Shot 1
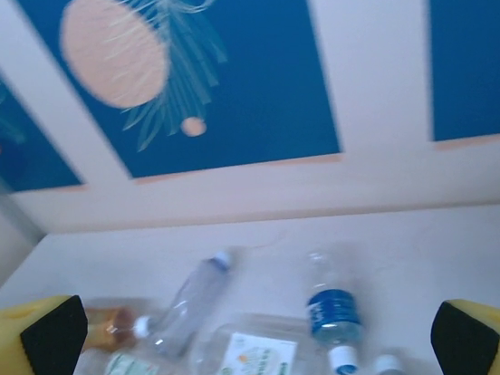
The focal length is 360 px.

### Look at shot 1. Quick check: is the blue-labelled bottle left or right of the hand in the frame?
Right.

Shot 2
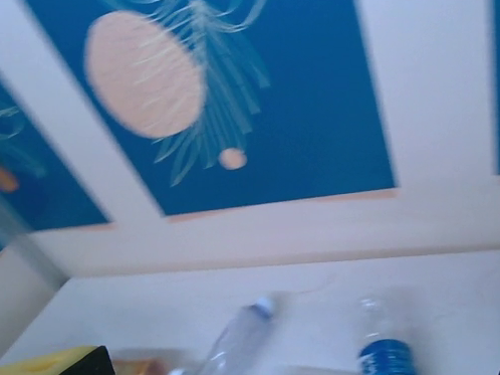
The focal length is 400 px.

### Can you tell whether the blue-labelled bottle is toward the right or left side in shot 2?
Right.

